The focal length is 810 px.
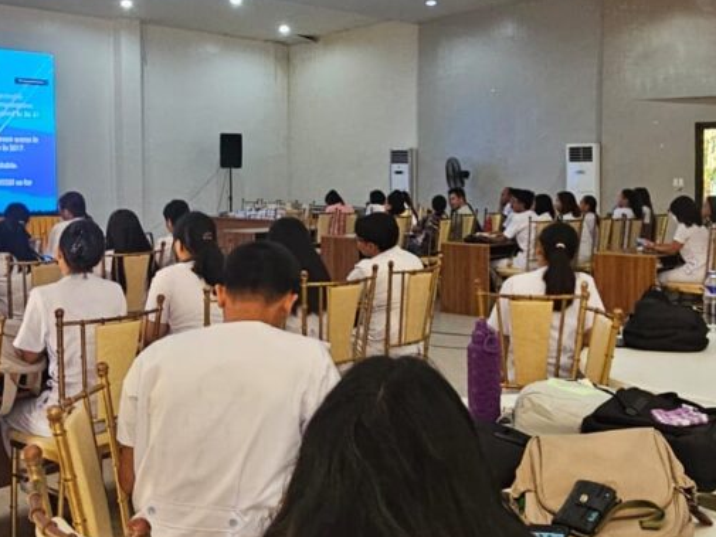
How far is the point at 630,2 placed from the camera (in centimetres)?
1080

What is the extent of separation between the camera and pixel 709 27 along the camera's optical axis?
9969 millimetres

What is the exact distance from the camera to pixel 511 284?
11.9ft

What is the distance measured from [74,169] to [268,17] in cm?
388

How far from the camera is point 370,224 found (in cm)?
436

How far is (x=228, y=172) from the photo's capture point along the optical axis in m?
15.0

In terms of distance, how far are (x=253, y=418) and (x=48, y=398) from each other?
1.74m

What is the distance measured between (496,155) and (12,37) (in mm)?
7474

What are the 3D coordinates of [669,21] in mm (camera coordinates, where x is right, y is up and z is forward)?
(4207, 3325, 10355)

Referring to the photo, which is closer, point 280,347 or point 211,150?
point 280,347

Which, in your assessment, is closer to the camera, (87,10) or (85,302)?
(85,302)

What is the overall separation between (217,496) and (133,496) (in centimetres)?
21

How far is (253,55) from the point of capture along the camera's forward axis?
49.8 ft

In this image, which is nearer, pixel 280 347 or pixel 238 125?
pixel 280 347

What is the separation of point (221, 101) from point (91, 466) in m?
13.6

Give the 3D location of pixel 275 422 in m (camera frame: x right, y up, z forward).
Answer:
(-0.16, -0.31, 1.71)

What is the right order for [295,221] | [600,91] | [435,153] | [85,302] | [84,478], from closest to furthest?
[84,478]
[85,302]
[295,221]
[600,91]
[435,153]

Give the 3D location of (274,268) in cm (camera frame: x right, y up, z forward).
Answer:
(-19, 0, 197)

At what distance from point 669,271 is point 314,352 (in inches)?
246

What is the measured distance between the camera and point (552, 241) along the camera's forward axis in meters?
3.48

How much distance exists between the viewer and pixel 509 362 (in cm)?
334

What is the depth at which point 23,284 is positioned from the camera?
525 cm

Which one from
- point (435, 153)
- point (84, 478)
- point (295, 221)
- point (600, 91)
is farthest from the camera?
point (435, 153)
